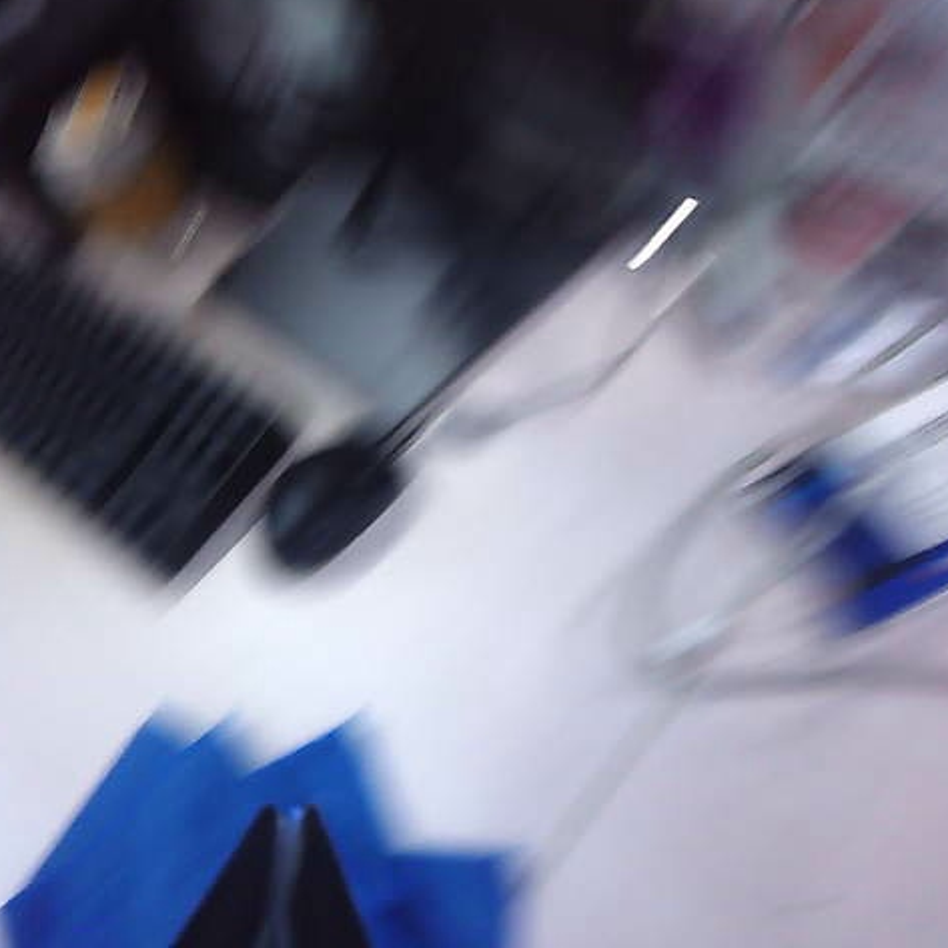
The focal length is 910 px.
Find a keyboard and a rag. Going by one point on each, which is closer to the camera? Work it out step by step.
Keyboard: at (91, 407), depth ≈ 63.4 cm
Rag: at (141, 850), depth ≈ 48.3 cm
Compare the depths: 48.3 < 63.4
Closer to the camera: rag
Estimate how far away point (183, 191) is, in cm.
74.1
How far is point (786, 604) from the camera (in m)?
0.46
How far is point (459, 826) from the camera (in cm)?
45.1
